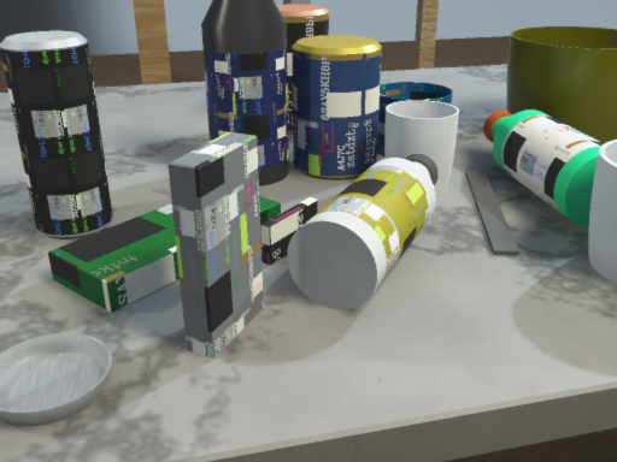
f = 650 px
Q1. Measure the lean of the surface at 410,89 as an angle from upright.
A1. Around 2°

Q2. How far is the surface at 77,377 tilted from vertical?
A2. Around 90°

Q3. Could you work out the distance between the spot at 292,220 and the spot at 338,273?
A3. Around 77 mm

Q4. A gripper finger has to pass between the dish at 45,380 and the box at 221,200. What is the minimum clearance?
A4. Around 37 mm

